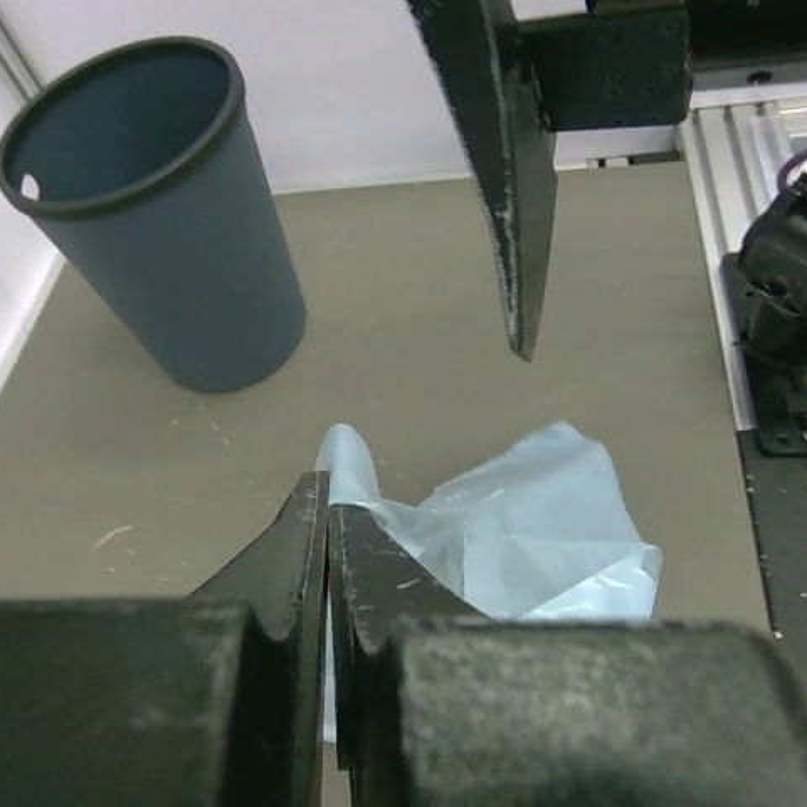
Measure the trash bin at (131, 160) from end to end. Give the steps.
Physical span ~ 29.2 cm
Opposite edges: (69, 73), (303, 328)
Span in the image = sqrt((303 - 69)**2 + (328 - 73)**2) = 346 px
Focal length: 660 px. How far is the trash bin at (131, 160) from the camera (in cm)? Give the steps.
Distance from the camera = focal length * physical span / span in the image = 660 * 29.2 / 346 = 55.7 cm
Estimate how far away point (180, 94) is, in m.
0.557
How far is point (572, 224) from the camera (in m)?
0.646
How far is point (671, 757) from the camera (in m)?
0.029
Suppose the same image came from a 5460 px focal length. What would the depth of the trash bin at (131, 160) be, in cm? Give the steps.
Distance from the camera = focal length * physical span / span in the image = 5460 * 29.2 / 346 = 460.8 cm
